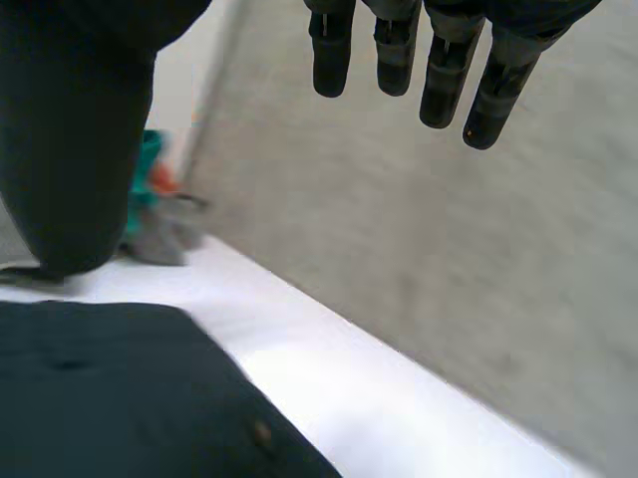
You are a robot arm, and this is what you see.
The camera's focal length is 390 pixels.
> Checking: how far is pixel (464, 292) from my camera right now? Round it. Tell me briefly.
Seen from the camera, pixel (464, 292) lies at a depth of 0.61m.
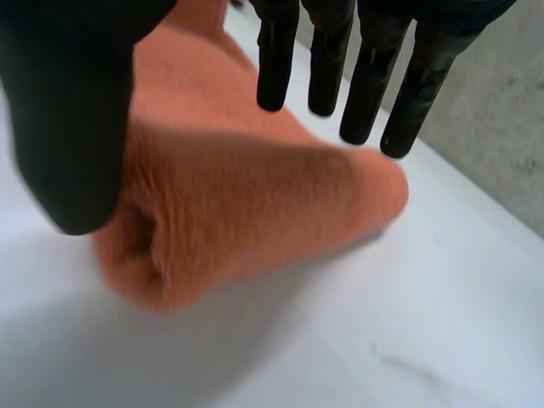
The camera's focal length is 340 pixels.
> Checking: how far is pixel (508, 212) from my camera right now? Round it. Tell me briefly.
Seen from the camera, pixel (508, 212) lies at a depth of 0.54m.
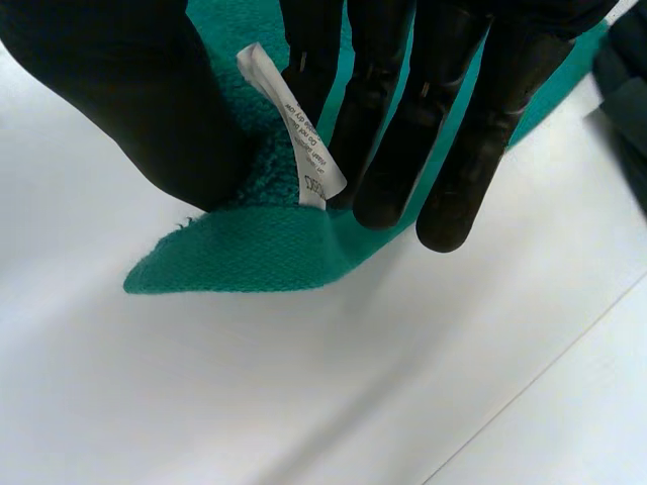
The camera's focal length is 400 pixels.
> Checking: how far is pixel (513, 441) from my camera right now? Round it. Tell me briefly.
Seen from the camera, pixel (513, 441) lies at a depth of 0.24m.
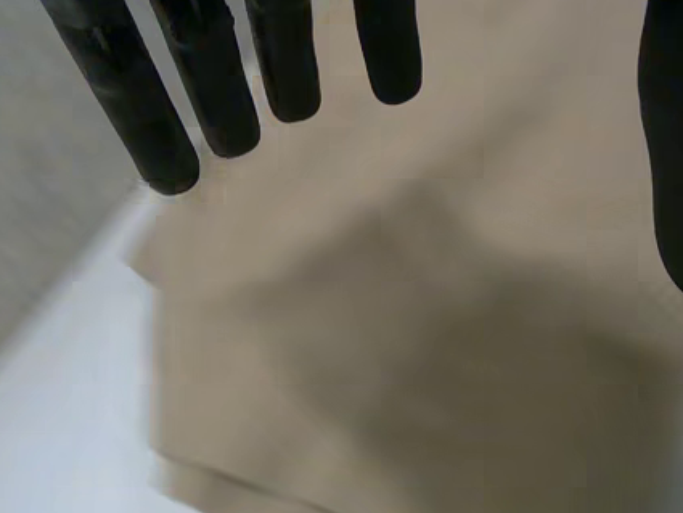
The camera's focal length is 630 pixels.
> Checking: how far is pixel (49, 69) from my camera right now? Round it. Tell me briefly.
Seen from the camera, pixel (49, 69) lies at a depth of 0.65m.
